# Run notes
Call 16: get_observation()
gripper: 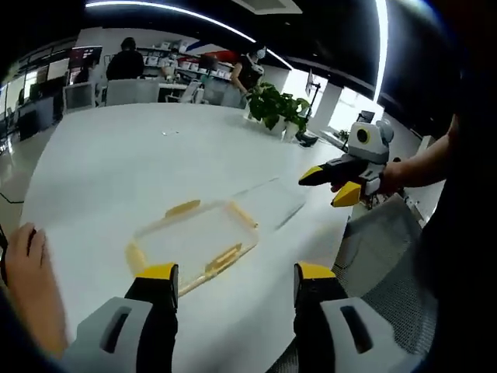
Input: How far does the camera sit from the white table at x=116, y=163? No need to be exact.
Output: The camera is 29 cm from the white table at x=116, y=163.
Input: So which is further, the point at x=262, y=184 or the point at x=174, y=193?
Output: The point at x=262, y=184 is farther.
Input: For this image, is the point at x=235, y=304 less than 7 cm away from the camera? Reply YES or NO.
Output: NO
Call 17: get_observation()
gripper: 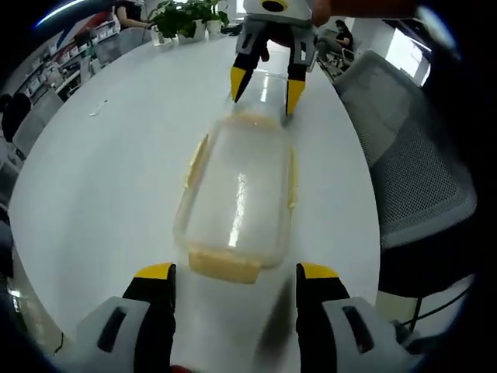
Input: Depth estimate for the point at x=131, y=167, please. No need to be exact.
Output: Around 18 cm.
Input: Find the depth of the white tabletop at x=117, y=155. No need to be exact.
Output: Approximately 19 cm.
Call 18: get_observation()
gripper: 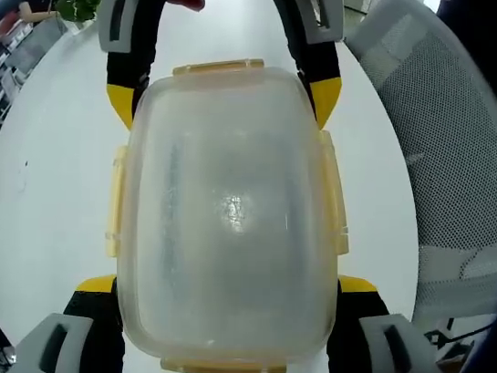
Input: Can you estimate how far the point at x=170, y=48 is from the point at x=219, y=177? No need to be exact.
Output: Just about 27 cm.
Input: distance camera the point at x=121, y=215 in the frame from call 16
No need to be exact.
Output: It's about 20 cm away.
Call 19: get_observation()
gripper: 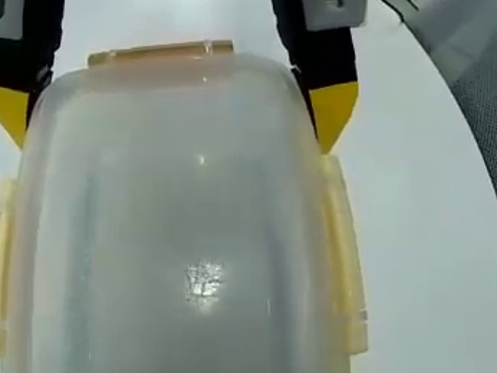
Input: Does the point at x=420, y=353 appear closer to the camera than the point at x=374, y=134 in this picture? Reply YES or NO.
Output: YES
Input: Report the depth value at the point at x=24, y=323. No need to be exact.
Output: Close to 7 cm.
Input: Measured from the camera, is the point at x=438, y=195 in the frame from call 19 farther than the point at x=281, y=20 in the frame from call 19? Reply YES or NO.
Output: YES
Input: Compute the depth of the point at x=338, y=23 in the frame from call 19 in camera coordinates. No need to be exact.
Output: The depth is 9 cm.
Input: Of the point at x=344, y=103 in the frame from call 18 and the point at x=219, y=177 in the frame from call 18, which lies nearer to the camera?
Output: The point at x=219, y=177 in the frame from call 18 is closer.
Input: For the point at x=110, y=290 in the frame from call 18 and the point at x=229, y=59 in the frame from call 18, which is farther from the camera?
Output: The point at x=229, y=59 in the frame from call 18, by depth.
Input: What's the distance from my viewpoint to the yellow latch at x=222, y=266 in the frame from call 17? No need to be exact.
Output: The depth is 13 cm.
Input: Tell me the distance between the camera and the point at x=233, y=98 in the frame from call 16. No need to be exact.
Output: Around 155 cm.
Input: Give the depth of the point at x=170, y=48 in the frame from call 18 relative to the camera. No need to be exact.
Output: 23 cm.
